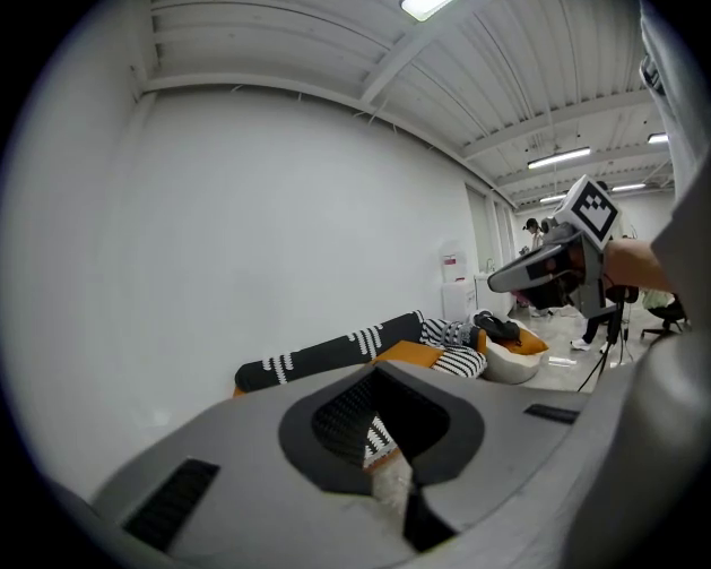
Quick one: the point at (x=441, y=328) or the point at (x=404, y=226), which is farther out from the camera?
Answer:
the point at (x=404, y=226)
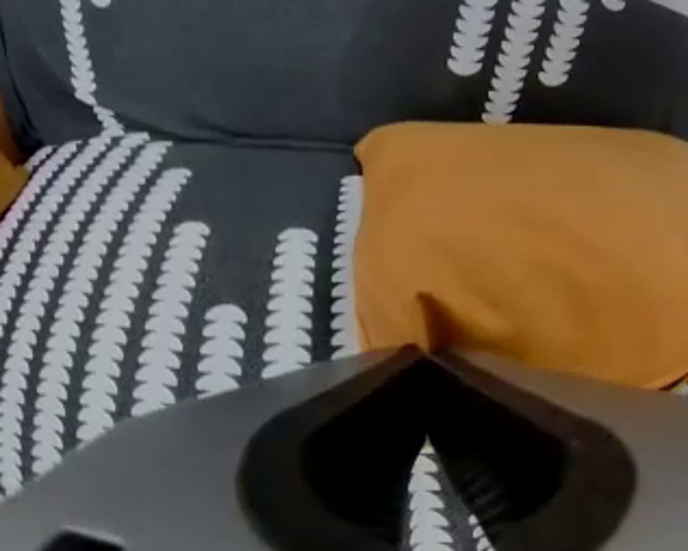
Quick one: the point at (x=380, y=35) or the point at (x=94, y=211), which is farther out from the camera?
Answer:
the point at (x=94, y=211)
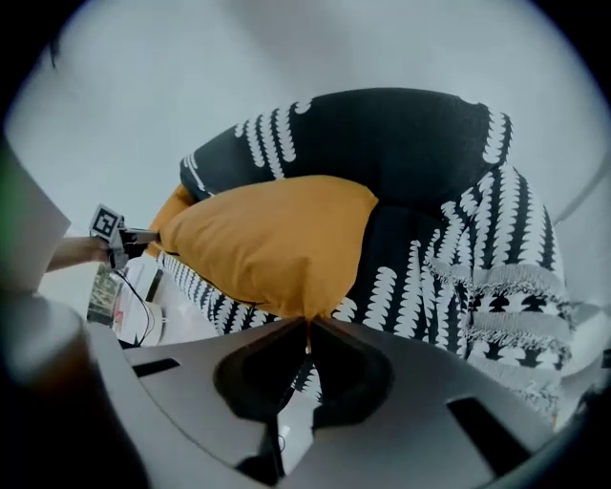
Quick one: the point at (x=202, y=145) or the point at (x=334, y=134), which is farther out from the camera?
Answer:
the point at (x=202, y=145)
